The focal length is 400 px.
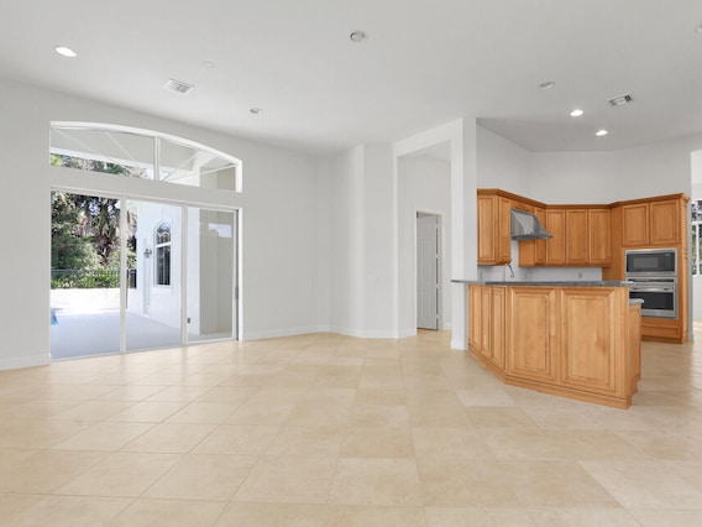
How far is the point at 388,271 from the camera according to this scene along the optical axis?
717 centimetres

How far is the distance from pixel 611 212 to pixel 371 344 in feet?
17.0

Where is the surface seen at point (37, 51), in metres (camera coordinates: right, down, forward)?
(-3.24, -2.19, 4.12)

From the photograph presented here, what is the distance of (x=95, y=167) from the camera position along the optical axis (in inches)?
216

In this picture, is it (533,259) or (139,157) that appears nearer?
(139,157)

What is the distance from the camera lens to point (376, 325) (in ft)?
23.5

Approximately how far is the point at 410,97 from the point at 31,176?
487 centimetres

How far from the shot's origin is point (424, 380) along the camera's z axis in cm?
426

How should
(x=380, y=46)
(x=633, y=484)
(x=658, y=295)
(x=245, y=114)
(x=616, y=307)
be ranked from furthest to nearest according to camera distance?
(x=658, y=295), (x=245, y=114), (x=380, y=46), (x=616, y=307), (x=633, y=484)

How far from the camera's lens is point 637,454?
8.14 feet

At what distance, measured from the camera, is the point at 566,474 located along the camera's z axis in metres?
2.23

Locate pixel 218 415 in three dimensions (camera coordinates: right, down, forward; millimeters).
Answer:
(-1069, 1217, 3219)

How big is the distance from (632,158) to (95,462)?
905 centimetres

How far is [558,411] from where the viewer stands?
3.28m

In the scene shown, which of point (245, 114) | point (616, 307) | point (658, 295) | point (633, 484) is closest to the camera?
point (633, 484)

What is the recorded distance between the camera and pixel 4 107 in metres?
4.73

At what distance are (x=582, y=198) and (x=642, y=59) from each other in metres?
3.75

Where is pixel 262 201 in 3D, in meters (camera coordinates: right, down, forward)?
(-1.59, -1.12, 7.18)

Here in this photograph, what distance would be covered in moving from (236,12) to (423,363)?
4.27 metres

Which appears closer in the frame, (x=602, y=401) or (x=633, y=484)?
(x=633, y=484)

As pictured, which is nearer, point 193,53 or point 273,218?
point 193,53

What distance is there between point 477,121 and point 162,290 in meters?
5.52

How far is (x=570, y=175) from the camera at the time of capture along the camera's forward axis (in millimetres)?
7814
